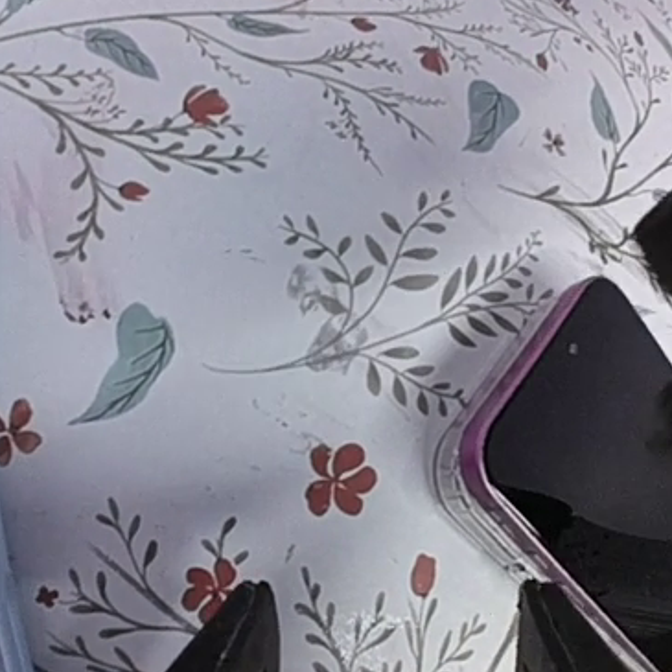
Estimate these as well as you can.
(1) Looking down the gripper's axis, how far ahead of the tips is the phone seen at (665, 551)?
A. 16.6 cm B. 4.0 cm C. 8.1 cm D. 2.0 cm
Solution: B. 4.0 cm
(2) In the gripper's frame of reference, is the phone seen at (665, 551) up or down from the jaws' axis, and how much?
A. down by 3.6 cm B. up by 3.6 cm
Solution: A. down by 3.6 cm
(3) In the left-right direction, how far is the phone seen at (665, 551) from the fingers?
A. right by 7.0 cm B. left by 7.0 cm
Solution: A. right by 7.0 cm
